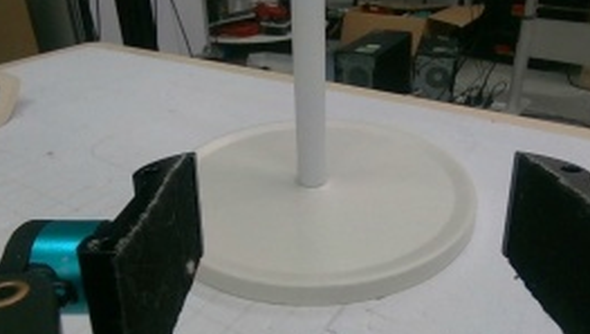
**Question:** What is the depth value of point (54, 12) (inches)? No need to be exact.
**Answer:** 89 inches

**Question:** Which lies at the greater depth: the white stand at (333, 202) or point (160, 153)?
**Answer:** point (160, 153)

**Question:** Is it point (146, 305) or point (245, 276) that's farther from the camera?
**Answer:** point (245, 276)

**Question:** From this vantage point, how far off is point (140, 234) (inches)? No need to be exact.
**Answer:** 3 inches

**Question:** Find the real distance, not the image one, between the white stand at (333, 202) and point (140, 234). (in inches) No need to be exact.
**Answer:** 9 inches

